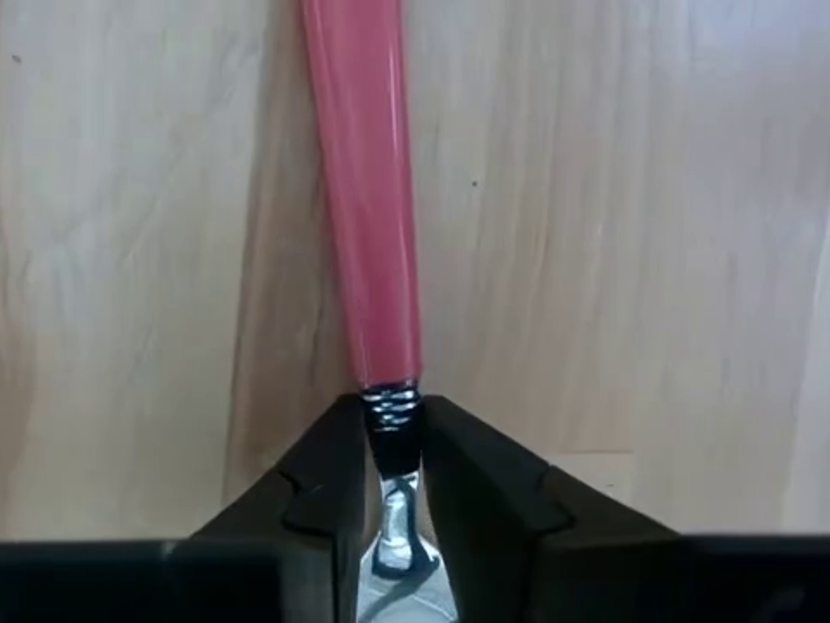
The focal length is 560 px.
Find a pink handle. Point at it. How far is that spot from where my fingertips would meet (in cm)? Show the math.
Where the fingertips would meet: at (386, 414), depth ~ 11.0 cm
Pink handle: at (355, 35), depth ~ 8.2 cm
Ahead = object depth - fingertip depth = 8.2 - 11.0 = -2.8 cm
Right of the fingertips ~ -0.7 cm
Down from the fingertips ~ -6.0 cm
Total distance = sqrt(ahead**2 + right**2 + down**2) = sqrt((-2.8)**2 + (-0.7)**2 + (-6.0)**2) = 6.7 cm
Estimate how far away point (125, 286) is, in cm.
8.5
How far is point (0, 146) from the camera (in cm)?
7.8
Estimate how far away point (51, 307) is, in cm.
8.3
